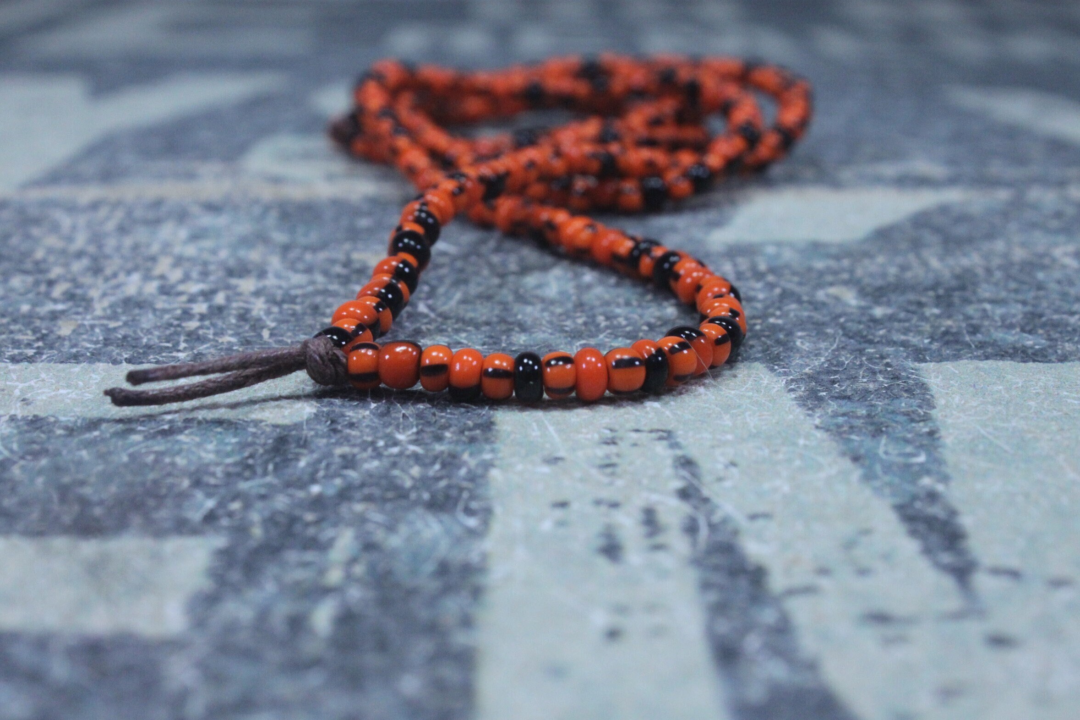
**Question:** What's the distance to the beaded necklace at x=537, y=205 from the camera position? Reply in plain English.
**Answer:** The depth of the beaded necklace at x=537, y=205 is 17.0 centimetres.

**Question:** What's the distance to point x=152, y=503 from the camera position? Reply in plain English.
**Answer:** The depth of point x=152, y=503 is 12.3 centimetres.

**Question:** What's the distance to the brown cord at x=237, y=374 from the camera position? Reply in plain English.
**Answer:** The depth of the brown cord at x=237, y=374 is 13.2 centimetres.

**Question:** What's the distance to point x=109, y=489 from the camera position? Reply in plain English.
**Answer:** The depth of point x=109, y=489 is 12.4 centimetres.

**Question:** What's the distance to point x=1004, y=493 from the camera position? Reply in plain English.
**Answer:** The depth of point x=1004, y=493 is 12.5 centimetres.

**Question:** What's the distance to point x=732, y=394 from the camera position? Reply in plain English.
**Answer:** The depth of point x=732, y=394 is 13.7 centimetres.

